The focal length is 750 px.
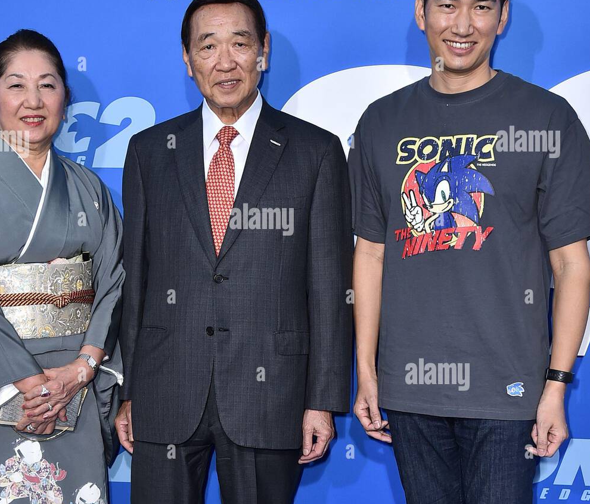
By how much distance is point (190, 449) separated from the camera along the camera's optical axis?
2.58 meters

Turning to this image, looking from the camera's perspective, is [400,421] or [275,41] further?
[275,41]

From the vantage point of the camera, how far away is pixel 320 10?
3078 millimetres

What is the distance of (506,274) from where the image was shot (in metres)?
2.45

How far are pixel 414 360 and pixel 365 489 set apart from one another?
0.92 metres

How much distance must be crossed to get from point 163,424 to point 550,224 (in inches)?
56.4

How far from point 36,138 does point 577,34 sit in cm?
213

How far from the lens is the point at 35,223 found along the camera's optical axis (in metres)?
2.66

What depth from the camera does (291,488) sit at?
267cm

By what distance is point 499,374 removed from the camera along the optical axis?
96.2 inches

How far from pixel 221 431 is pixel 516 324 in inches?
40.9

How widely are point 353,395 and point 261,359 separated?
81 cm

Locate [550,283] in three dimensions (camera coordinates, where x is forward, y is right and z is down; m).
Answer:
(2.87, 0.95, 0.12)

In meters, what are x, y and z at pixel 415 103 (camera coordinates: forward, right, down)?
(2.66, 0.42, -0.52)

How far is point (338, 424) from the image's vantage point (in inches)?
124

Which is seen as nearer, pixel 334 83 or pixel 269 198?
pixel 269 198

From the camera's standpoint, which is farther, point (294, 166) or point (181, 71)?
point (181, 71)

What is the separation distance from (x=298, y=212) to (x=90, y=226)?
80 cm

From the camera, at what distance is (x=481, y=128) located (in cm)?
251

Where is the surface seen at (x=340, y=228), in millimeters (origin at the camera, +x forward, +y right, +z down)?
(2658, 159, -82)

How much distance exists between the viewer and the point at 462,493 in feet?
8.48
